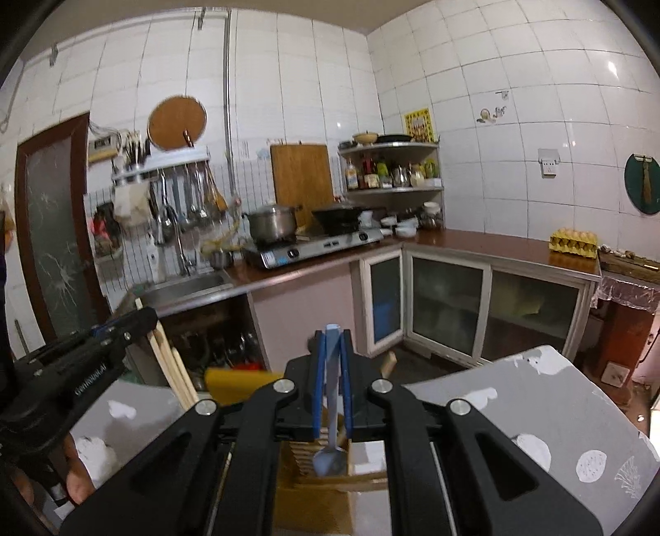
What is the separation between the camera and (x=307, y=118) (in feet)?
5.162

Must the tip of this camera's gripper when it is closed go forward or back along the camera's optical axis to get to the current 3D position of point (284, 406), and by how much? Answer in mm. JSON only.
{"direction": "back", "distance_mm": 55}

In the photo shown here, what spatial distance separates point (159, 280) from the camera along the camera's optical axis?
1171mm

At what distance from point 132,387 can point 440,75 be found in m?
2.311

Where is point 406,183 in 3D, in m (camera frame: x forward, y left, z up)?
(1.665, -0.526, 0.615)

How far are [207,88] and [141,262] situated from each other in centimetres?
114.0

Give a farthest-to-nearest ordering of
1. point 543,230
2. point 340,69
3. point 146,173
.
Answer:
point 340,69 > point 543,230 > point 146,173

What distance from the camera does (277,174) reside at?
1517 millimetres

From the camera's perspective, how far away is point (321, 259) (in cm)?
121.4

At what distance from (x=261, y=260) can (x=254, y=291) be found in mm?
147

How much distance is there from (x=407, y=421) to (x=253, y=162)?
163.1 cm

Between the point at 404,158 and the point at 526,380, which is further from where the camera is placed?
the point at 404,158

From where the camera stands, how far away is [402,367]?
1445 mm

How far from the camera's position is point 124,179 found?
947mm

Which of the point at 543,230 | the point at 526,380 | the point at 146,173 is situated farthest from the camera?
the point at 543,230

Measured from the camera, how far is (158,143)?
106.0 centimetres

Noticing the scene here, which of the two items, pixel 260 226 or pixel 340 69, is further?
pixel 340 69

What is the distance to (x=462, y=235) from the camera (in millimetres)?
1472

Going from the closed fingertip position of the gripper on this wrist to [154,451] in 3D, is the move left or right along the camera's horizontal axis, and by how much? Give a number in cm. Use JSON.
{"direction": "left", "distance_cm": 4.9}

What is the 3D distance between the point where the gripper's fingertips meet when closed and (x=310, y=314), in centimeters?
111.9

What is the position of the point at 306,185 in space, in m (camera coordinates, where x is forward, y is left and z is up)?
(1.642, 0.168, 0.577)

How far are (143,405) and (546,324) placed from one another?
141.9cm

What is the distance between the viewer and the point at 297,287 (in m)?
1.155

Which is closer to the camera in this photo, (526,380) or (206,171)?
(526,380)

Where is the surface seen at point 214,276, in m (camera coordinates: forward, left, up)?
(1.169, 0.577, -0.025)

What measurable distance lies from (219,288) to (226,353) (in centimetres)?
61.6

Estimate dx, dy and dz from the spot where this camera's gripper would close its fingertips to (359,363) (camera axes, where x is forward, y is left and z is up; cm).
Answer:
(-3.3, -1.0, 0.0)
